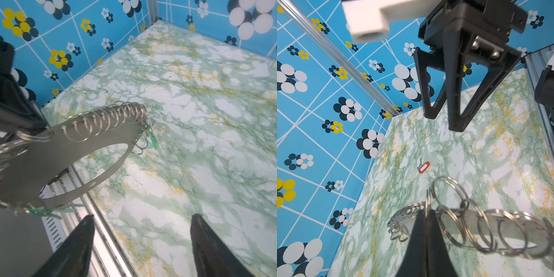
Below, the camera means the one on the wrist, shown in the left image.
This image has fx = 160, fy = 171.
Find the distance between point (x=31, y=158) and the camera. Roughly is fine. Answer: Around 13 centimetres.
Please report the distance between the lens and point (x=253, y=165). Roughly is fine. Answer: Around 38 centimetres.
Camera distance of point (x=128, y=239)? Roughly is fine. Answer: Around 37 centimetres.
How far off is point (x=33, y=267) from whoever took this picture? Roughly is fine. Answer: Around 38 centimetres.
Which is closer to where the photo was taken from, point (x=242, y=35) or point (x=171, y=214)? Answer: Point (x=171, y=214).
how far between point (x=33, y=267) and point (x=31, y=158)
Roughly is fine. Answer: Around 41 centimetres.
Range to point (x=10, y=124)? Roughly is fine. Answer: Around 11 centimetres.
